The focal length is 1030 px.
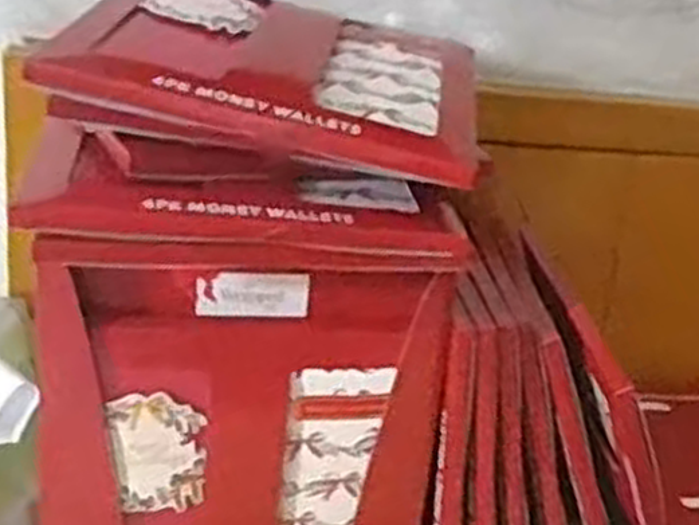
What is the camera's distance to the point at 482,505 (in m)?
0.593

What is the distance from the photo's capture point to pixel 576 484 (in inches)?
24.01

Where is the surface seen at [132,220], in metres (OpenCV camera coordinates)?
(-0.090, -0.019, 0.458)

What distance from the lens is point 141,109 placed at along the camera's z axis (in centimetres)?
45.9

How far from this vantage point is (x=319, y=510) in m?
0.579

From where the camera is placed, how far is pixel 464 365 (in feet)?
1.815

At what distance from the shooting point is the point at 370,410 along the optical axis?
0.557m

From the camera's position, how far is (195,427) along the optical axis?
21.48 inches

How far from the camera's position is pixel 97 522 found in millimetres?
562

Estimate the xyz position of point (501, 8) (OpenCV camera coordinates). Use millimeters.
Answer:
(117, -191, 763)

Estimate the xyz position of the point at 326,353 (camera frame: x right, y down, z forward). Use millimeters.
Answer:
(-9, 47, 546)

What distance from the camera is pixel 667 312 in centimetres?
91.9
